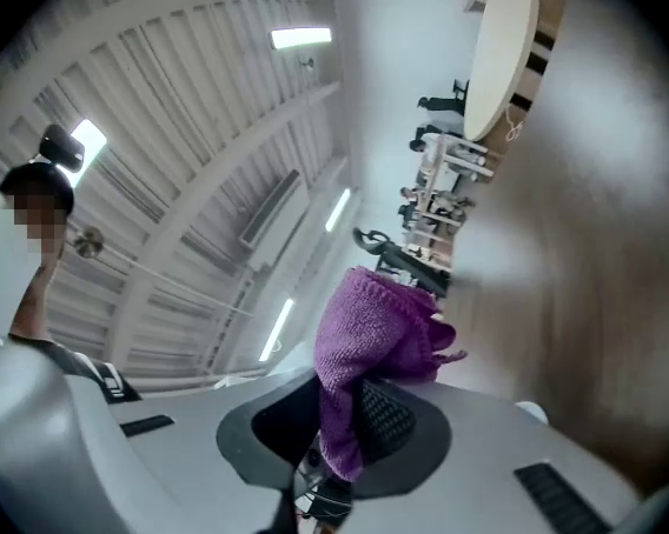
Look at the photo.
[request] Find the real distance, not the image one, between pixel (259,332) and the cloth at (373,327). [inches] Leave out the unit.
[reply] 148.4
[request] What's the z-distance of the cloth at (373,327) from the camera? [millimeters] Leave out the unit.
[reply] 86
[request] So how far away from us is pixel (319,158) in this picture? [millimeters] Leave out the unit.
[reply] 3372
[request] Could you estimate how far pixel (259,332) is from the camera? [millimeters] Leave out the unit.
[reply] 3288
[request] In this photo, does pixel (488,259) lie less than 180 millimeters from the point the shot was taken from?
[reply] No.
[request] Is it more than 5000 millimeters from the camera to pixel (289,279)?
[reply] No.
